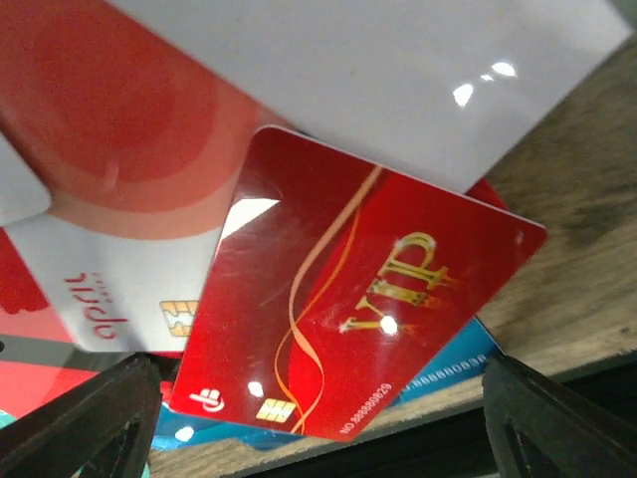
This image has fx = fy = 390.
If a robot that mixes up left and right were told to grab the one on the right in this view, which of the red VIP card located at column 352, row 266 or the white VIP card located at column 25, row 198 would it grab?

The white VIP card.

Suppose someone at the camera is told the red VIP card located at column 352, row 266 is rightward of the white VIP card located at column 25, row 198. Were they told the truth?

Yes.

